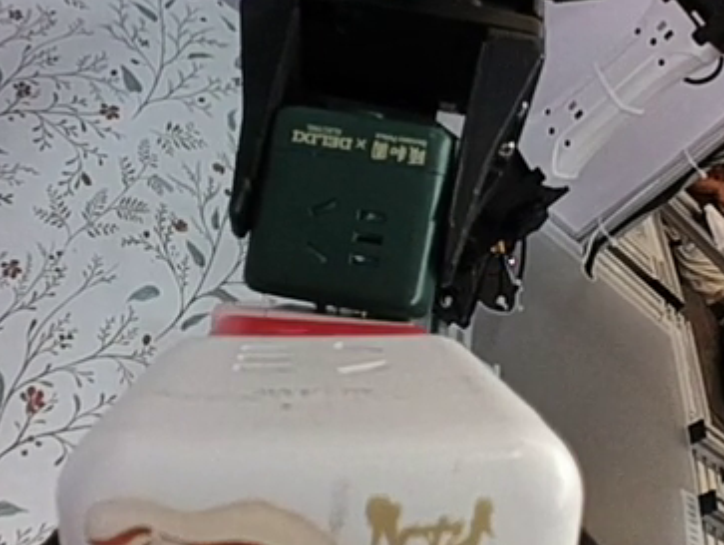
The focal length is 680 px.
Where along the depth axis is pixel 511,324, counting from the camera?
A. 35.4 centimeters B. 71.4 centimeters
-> B
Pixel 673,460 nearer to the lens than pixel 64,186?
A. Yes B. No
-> B
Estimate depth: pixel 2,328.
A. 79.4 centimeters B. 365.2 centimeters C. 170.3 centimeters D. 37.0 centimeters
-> D
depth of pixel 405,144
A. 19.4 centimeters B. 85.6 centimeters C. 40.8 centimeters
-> A
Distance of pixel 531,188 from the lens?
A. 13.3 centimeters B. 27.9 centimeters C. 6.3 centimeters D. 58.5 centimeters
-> D
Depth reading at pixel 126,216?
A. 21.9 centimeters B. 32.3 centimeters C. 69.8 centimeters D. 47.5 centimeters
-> D
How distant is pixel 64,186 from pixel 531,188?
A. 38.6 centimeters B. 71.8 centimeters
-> A
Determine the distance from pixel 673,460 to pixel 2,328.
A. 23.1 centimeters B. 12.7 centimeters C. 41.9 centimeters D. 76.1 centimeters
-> D
